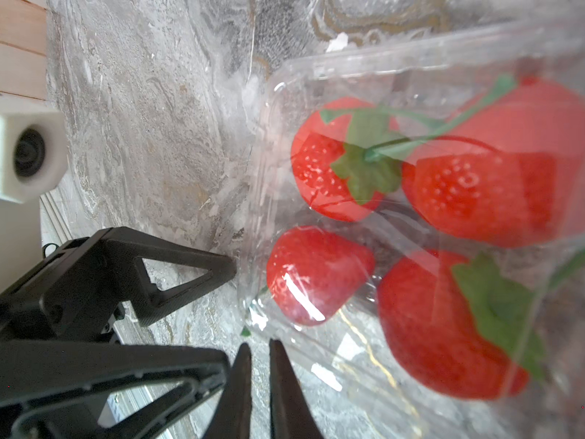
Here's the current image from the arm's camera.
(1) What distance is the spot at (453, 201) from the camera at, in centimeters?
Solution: The camera is 7.3cm from the spot at (453, 201).
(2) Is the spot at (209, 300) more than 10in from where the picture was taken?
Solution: no
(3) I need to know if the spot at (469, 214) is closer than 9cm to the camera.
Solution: yes
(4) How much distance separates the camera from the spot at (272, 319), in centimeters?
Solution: That's 14.8cm.
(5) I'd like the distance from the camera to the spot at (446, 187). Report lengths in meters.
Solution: I'd say 0.073m.
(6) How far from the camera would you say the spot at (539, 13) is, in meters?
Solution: About 0.081m from the camera.
